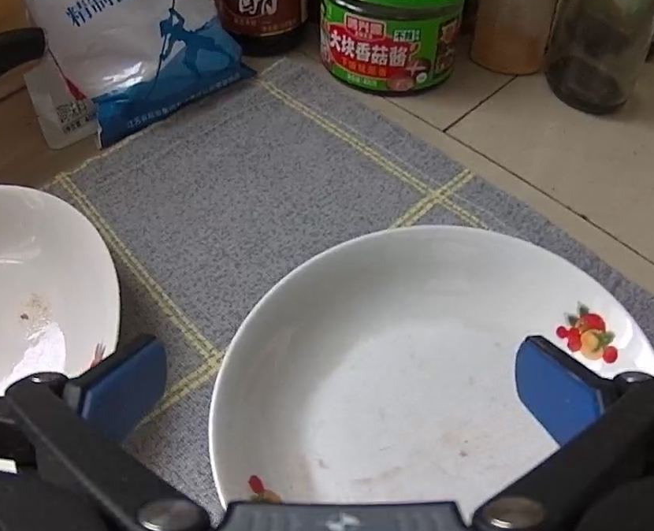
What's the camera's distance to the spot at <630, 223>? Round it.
Depth: 31 cm.
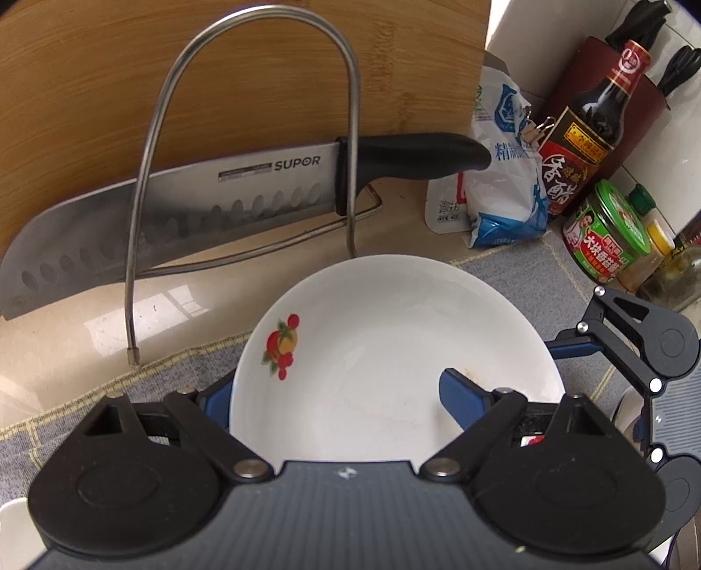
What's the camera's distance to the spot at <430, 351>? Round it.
Depth: 18 cm.
